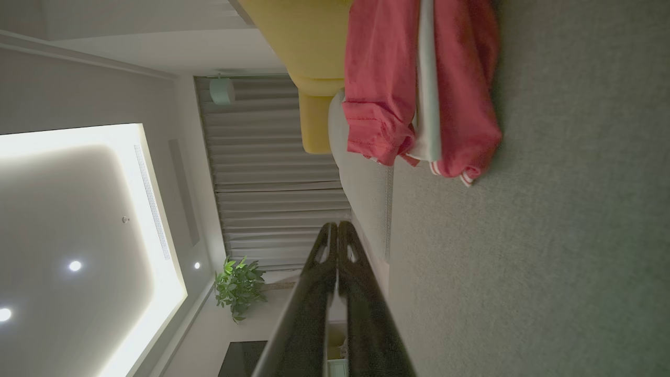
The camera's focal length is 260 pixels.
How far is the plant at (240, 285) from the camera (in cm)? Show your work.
Real size ≈ 75.1 cm
Edge pixels: (239, 262), (242, 319)
Apparent size = √((242 − 239)² + (319 − 262)²) = 57 px
Depth = focal length × real size ÷ apparent size = 260 × 75.1 ÷ 57 = 342.6 cm
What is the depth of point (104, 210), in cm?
224.8
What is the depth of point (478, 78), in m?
0.145
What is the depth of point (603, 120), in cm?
9.6
